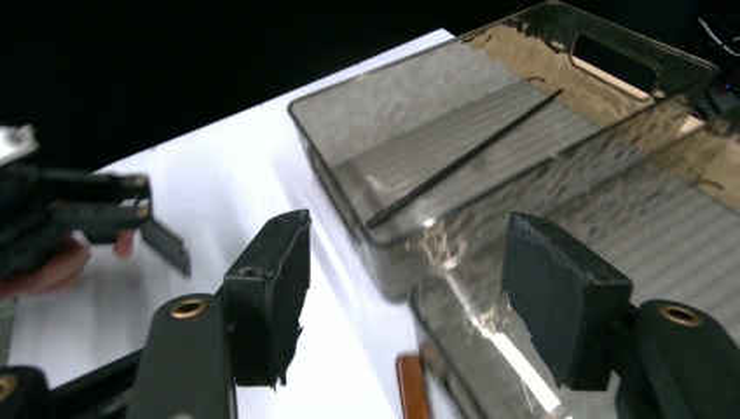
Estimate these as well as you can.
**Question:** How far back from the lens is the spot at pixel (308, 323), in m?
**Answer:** Roughly 0.260 m

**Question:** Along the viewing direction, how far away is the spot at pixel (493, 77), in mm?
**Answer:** Roughly 373 mm

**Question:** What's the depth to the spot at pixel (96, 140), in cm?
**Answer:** Roughly 58.7 cm

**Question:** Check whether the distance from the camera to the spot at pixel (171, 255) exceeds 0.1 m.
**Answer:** Yes

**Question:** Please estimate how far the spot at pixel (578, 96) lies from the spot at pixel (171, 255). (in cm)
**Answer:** Roughly 36.4 cm

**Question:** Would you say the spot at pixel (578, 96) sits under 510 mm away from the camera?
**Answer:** Yes

